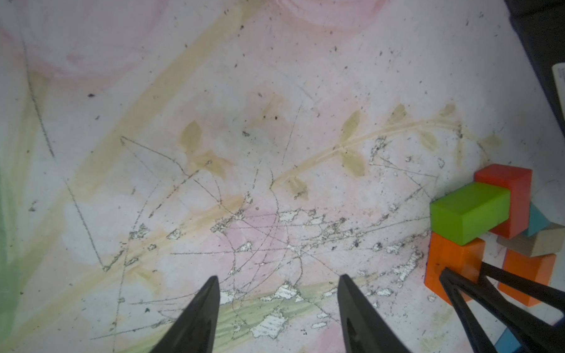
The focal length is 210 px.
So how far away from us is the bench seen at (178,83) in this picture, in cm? The camera sees the bench seen at (178,83) at a depth of 12.0 centimeters.
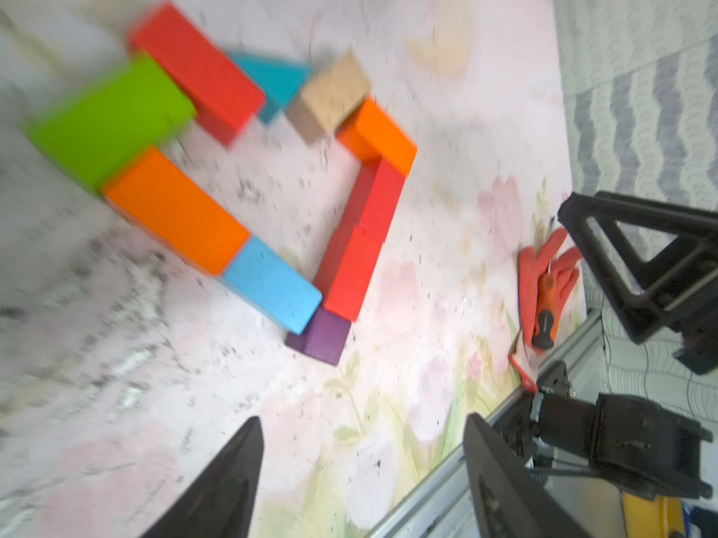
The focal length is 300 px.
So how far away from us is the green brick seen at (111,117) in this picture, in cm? The camera sees the green brick seen at (111,117) at a depth of 13.8 centimeters.
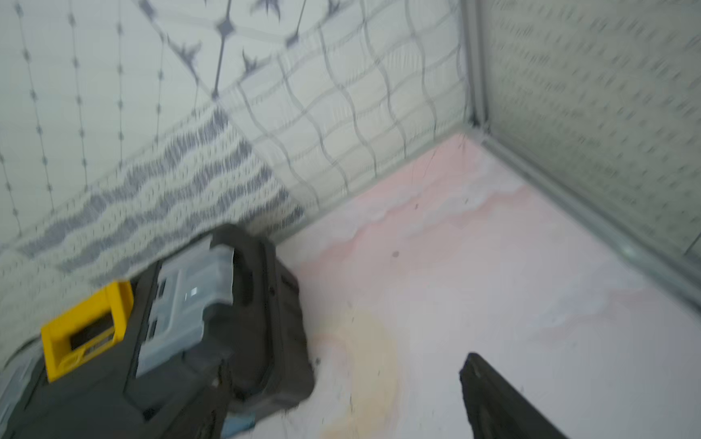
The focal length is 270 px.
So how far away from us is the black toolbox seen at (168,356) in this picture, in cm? The camera sees the black toolbox seen at (168,356) at a depth of 25.6 centimeters.
